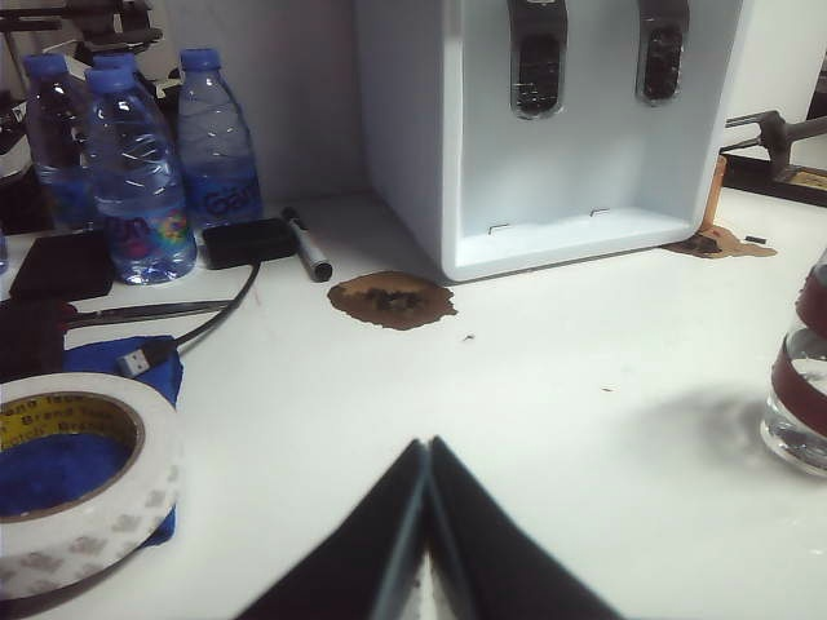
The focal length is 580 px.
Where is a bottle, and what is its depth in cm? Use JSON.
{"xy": [133, 160], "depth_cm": 44.9}
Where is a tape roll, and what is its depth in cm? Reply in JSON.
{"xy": [53, 548], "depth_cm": 23.6}
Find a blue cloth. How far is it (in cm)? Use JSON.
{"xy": [47, 472], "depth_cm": 27.1}
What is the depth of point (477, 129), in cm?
44.5
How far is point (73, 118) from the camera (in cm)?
51.9
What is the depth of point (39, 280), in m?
0.47
